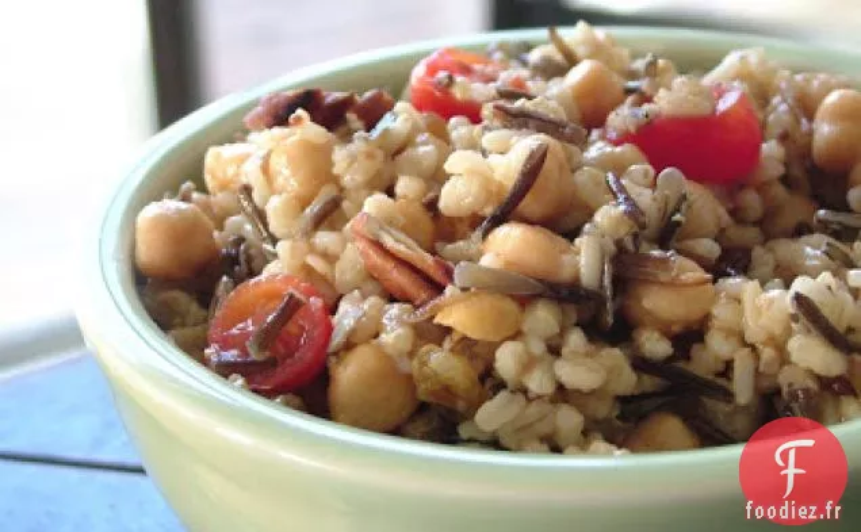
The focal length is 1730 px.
How long is the chickpea near (x=532, y=252), as best you can tell?
Answer:
1.1 centimeters
From the camera's point of view, which is nearer: the pecan half near (x=320, y=107) or the chickpea near (x=532, y=252)?
(a) the chickpea
(b) the pecan half
Answer:
a
Estimate how far the chickpea near (x=532, y=252) lies from the halved cherry tomato near (x=704, y=141) in the physical scene.
(a) 2.6 centimeters
(b) 1.7 centimeters
(c) 3.8 centimeters
(d) 1.2 centimeters
Answer:
c
